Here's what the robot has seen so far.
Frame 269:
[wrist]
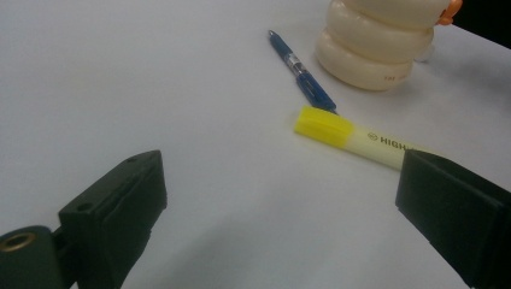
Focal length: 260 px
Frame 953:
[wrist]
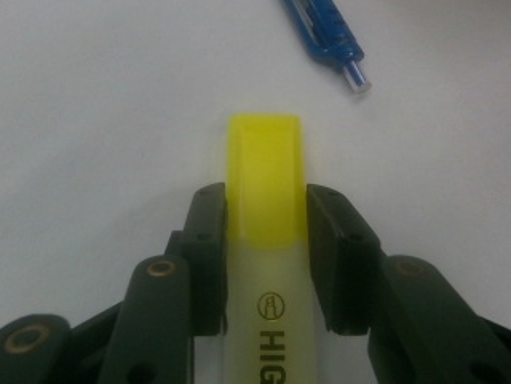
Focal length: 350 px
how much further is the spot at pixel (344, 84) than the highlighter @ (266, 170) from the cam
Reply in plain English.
That's about 4.3 centimeters.
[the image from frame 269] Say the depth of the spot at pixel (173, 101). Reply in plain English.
Somewhere near 20.2 centimeters.
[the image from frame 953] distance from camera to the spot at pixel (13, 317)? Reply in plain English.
The spot at pixel (13, 317) sits about 9.9 centimeters away.
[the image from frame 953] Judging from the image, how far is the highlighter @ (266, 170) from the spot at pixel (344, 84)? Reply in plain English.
The distance is about 6.3 centimeters.
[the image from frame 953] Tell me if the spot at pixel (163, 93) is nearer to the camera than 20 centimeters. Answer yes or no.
yes
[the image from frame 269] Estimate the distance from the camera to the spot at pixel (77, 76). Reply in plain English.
Estimated at 20.1 centimeters.
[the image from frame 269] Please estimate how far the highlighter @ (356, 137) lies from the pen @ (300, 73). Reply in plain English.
roughly 9.1 centimeters
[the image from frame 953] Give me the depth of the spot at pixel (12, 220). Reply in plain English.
Close to 10.6 centimeters.
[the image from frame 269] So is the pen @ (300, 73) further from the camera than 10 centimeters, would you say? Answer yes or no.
yes
